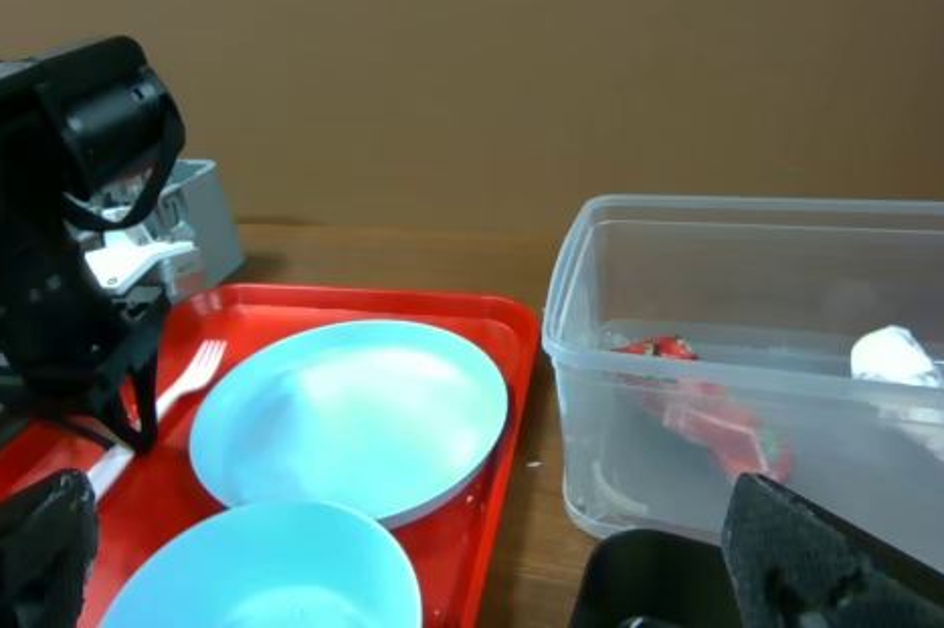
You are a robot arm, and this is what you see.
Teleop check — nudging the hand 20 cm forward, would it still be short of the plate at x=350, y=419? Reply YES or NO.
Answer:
YES.
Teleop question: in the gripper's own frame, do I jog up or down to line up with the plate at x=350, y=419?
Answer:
Down.
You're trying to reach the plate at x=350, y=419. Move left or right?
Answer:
left
